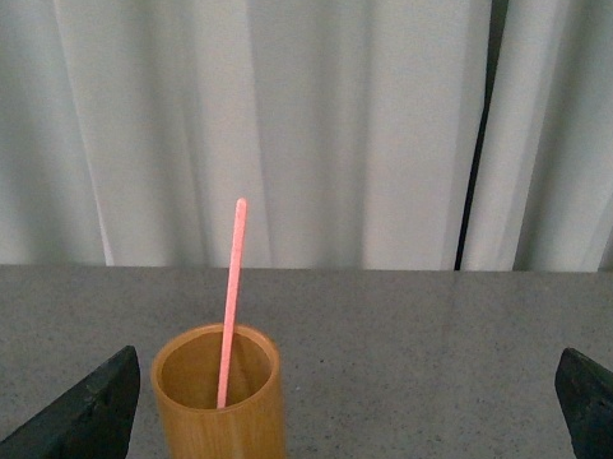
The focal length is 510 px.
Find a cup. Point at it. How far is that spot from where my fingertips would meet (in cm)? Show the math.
Where the fingertips would meet: pixel (335, 361), depth ≈ 10.0 cm
Cup: pixel (226, 451), depth ≈ 29.9 cm
Ahead = object depth - fingertip depth = 29.9 - 10.0 = 19.9 cm
Right of the fingertips ≈ -4.9 cm
Down from the fingertips ≈ 9.9 cm
Distance = √(ahead² + right² + down²) = √(19.9² + (-4.9)² + 9.9²) = 22.8 cm
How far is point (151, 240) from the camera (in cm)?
65.4
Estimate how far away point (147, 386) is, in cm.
48.0
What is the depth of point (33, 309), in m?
0.59
